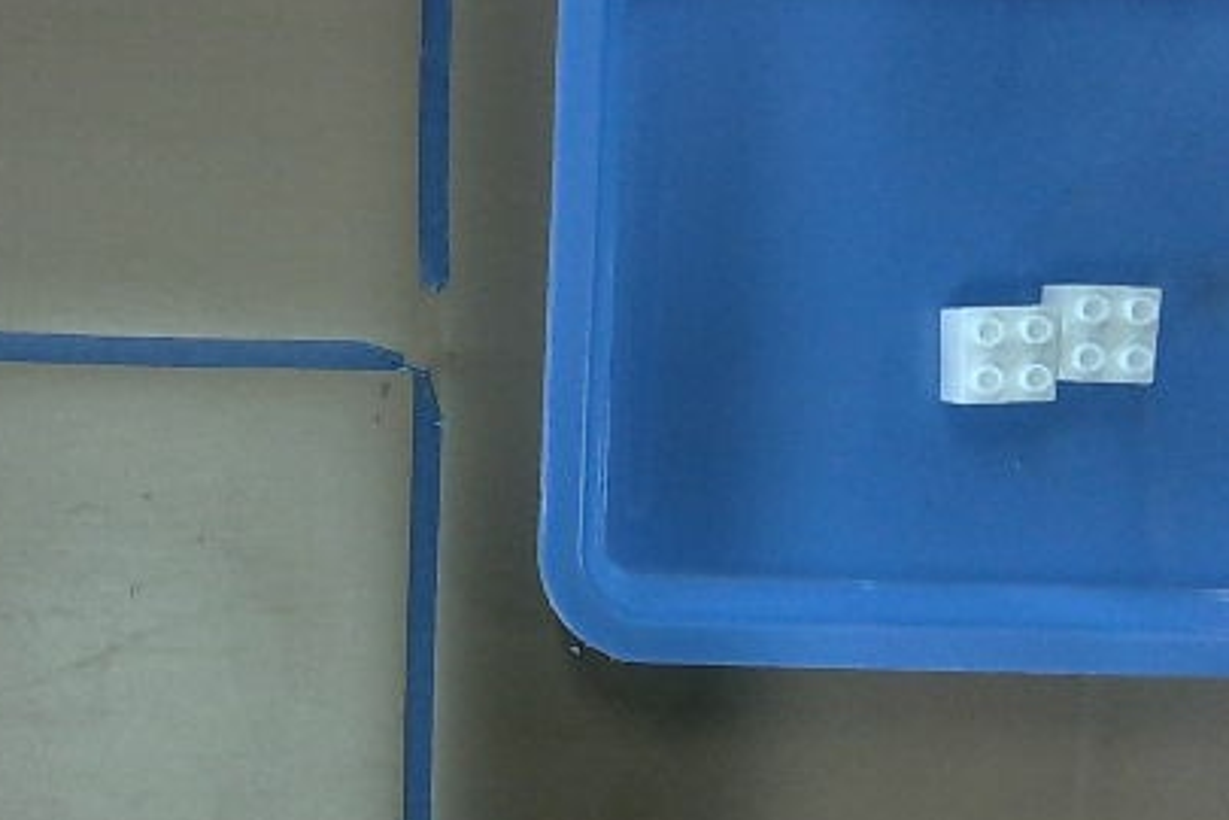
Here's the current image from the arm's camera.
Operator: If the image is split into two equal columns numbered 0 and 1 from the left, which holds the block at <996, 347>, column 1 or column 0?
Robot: column 1
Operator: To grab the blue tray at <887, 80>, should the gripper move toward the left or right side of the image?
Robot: right
